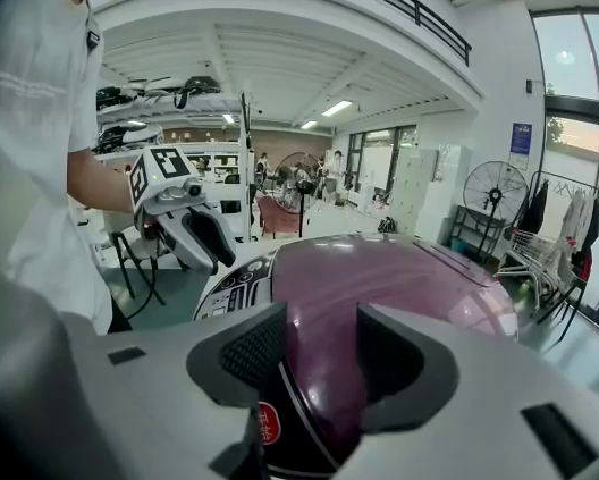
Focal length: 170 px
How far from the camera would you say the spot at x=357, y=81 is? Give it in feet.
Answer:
7.0 ft
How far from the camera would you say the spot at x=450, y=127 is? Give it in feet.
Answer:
6.3 ft
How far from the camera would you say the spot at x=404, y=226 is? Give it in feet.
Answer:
9.7 ft
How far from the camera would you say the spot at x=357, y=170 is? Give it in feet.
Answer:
16.2 ft
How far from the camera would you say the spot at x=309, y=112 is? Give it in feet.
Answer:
12.7 ft
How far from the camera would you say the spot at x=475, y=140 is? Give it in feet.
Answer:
5.1 ft
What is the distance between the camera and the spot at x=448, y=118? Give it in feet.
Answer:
6.3 ft
